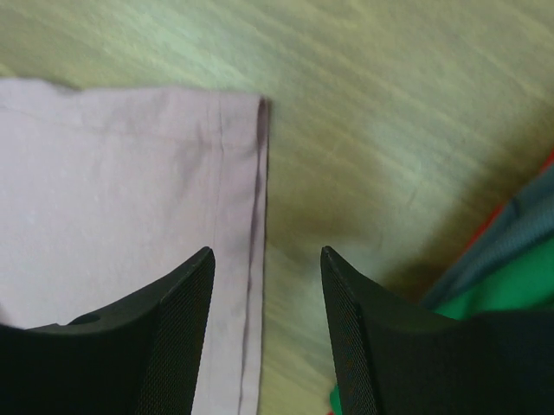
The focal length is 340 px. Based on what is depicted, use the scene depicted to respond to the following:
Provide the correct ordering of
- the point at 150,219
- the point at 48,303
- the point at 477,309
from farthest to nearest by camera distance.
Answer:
the point at 48,303 > the point at 150,219 > the point at 477,309

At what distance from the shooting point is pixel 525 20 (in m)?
0.143

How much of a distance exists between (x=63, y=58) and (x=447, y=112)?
19.4cm

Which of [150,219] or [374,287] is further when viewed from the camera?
[150,219]

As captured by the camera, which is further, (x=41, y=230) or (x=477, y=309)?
(x=41, y=230)

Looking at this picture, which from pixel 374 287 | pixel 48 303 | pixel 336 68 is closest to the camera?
pixel 374 287

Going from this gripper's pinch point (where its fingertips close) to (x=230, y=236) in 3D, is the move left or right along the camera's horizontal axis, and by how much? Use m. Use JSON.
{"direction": "left", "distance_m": 0.021}

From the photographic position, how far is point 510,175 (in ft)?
0.520

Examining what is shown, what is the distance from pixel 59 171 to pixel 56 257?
0.177ft

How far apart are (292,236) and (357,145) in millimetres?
58

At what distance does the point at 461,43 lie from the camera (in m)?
0.148

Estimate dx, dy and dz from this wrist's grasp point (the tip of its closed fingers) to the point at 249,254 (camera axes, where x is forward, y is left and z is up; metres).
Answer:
(0.038, 0.010, -0.005)

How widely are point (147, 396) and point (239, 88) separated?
0.136 metres

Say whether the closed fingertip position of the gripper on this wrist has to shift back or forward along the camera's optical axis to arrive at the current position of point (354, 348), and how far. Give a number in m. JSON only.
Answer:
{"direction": "back", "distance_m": 0.065}

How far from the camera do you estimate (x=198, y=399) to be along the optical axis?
0.217m

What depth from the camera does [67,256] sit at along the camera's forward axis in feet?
0.670

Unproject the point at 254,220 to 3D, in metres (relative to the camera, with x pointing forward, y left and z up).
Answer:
(0.182, 0.013, -0.006)

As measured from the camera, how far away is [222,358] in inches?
8.10

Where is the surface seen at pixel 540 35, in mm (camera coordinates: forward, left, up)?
(143, -111, 74)

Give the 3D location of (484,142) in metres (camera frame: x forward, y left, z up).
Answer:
(0.157, -0.095, 0.031)

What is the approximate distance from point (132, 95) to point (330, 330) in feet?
0.490

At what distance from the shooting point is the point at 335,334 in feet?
0.375

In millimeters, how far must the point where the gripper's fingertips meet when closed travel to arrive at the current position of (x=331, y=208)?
46

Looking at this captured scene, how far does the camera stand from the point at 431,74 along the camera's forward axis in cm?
15.3

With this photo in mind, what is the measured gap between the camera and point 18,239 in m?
0.206
